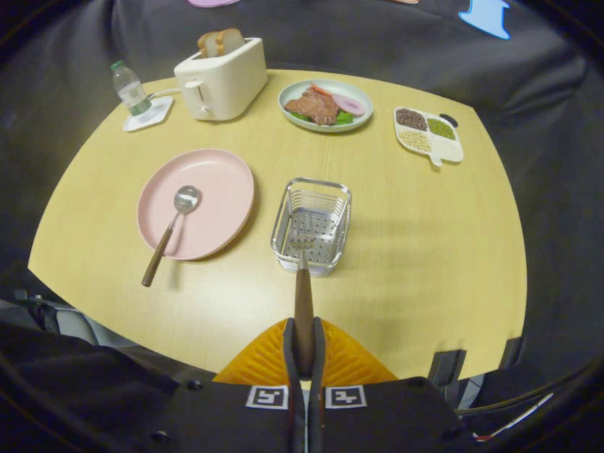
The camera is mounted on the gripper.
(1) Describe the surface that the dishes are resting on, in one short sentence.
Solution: They are on a light yellow, wood-toned table.
(2) What's the distance from my viewpoint to pixel (264, 83), in centimetres?
Solution: about 48.5 cm
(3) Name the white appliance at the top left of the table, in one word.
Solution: Toaster
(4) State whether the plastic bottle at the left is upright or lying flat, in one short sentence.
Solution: The bottle is upright, leaning slightly in the view.
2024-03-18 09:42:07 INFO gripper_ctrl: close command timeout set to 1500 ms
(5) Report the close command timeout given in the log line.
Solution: 1500 ms
